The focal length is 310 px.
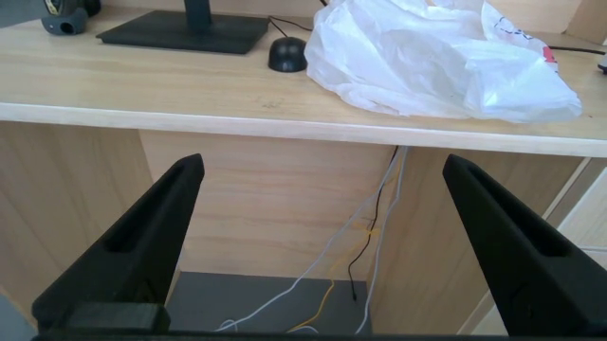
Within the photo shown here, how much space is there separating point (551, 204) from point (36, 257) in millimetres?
806

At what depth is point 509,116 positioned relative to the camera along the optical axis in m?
0.254

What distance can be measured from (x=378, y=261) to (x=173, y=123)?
88.0 cm

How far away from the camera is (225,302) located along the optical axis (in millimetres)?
1088

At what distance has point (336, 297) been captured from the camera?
1.109 m

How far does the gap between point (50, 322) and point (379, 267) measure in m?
1.040

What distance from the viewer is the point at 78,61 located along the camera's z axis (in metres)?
0.411

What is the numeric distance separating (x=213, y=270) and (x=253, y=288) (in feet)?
0.553

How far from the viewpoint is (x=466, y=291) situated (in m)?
0.536

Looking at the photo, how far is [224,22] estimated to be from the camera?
0.546 m

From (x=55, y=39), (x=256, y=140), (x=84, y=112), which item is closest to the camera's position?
(x=84, y=112)

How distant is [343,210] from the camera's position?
0.968 m

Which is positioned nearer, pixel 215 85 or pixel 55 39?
pixel 215 85

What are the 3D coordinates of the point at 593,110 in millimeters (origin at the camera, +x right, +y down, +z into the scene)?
(331, -75, 344)

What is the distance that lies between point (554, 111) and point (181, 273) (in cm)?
119.7

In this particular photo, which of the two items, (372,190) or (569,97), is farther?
(372,190)

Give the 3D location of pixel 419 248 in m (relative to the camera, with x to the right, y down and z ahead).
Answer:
(0.280, 0.170, 0.724)

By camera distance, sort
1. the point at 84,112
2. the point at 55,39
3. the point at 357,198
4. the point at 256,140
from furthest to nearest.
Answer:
1. the point at 357,198
2. the point at 256,140
3. the point at 55,39
4. the point at 84,112

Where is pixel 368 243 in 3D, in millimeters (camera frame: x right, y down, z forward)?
(228, 226, 1037)

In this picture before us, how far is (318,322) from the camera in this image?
1058 mm

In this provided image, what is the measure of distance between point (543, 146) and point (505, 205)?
27.8 centimetres

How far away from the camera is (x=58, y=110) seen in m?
0.318
